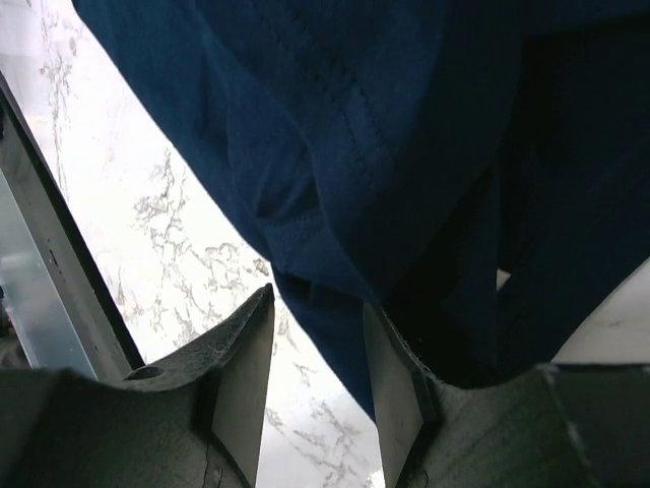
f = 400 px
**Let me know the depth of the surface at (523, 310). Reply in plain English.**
The camera sees the surface at (523, 310) at a depth of 0.120 m.

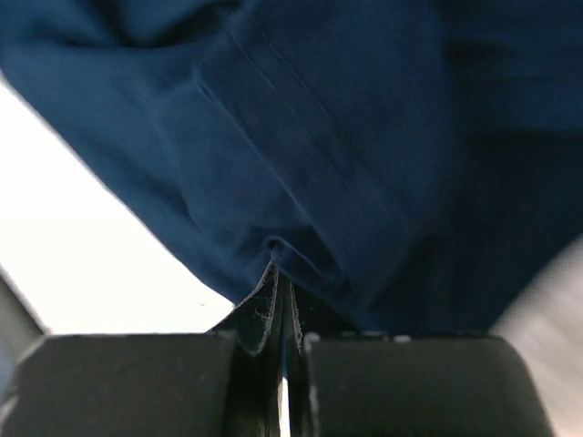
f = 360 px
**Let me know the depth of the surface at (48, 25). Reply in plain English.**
The camera sees the surface at (48, 25) at a depth of 0.175 m.

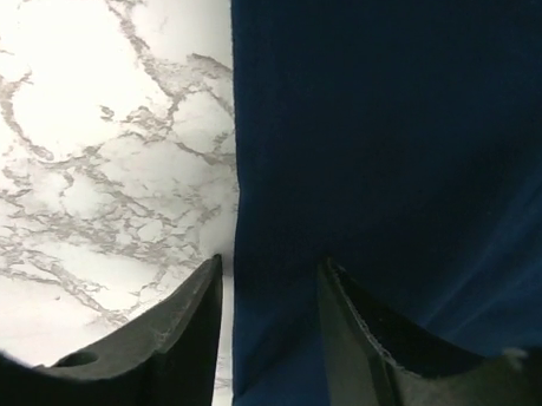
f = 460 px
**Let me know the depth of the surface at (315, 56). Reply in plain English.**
The camera sees the surface at (315, 56) at a depth of 0.105 m.

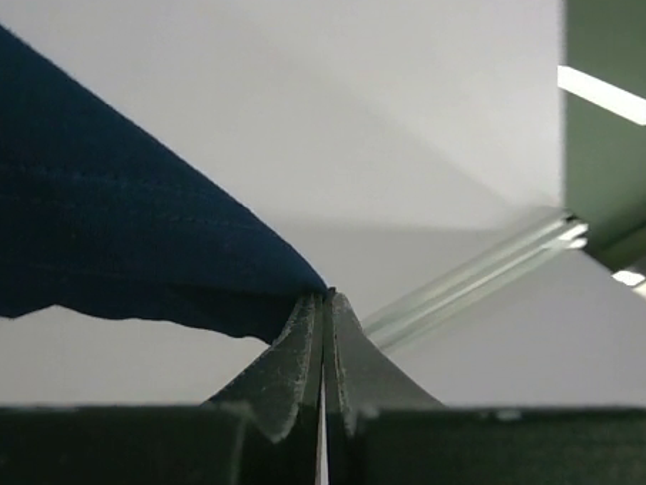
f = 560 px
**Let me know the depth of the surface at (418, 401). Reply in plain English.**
The camera sees the surface at (418, 401) at a depth of 0.081 m.

